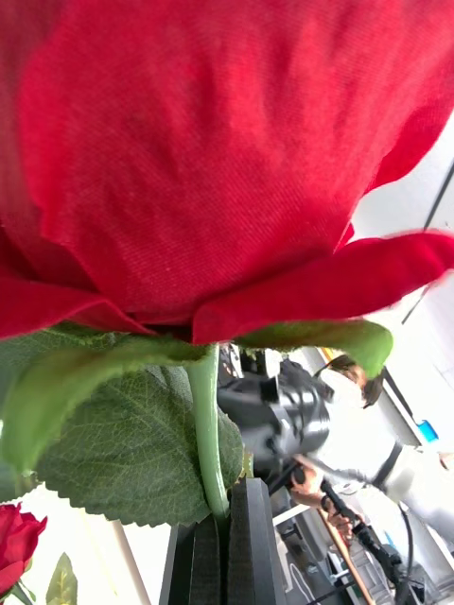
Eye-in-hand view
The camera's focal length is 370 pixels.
From the camera, how far is point (36, 562)? In centimetres, please. Tell me briefly.

Roughly 39.7 cm.

From the camera, how far is point (440, 174)? In centimetres, please. Tell me briefly.

Roughly 303.8 cm.

From the camera, how far is point (243, 387)? In centimetres, please. Tell me briefly.

Roughly 39.5 cm.

